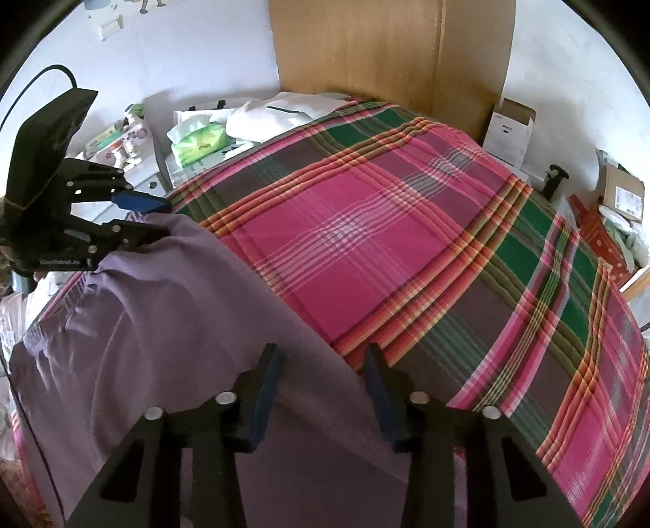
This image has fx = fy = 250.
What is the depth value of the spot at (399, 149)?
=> 22.3 cm
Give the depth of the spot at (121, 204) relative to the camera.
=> 15.9 cm
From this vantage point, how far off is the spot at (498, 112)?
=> 60.8 cm
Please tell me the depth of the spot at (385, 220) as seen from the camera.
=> 17.2 cm
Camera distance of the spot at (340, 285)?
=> 14.7 cm
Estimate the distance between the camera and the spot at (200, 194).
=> 20.1 cm
